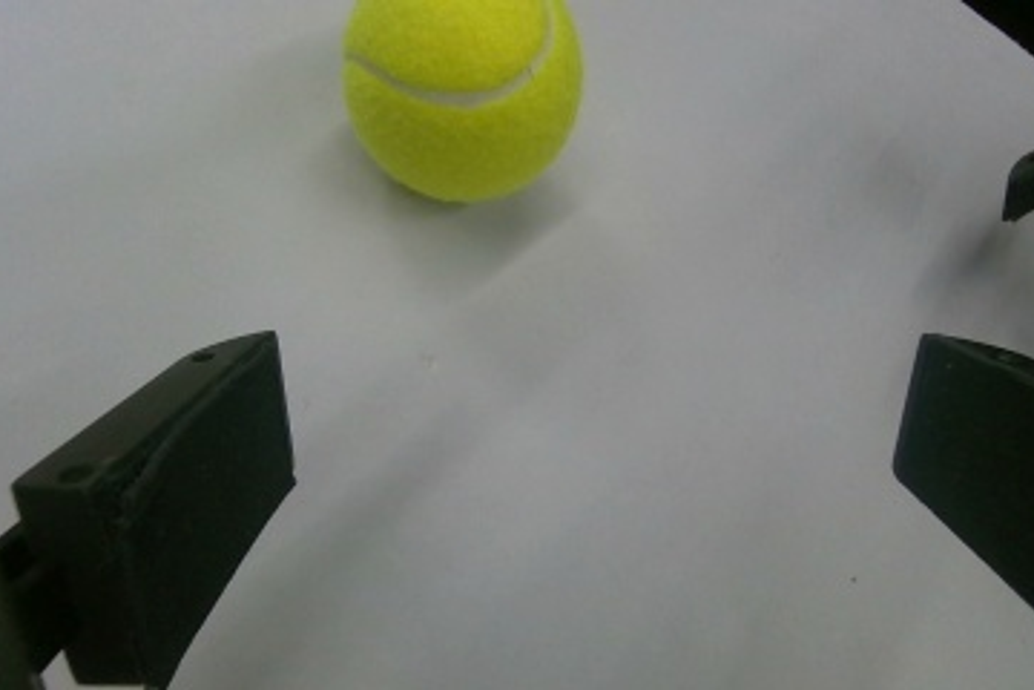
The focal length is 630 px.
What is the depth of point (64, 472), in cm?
5.9
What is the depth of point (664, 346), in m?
0.20
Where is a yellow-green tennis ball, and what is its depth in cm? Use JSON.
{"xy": [460, 64], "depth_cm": 14.2}
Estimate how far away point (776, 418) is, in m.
0.20
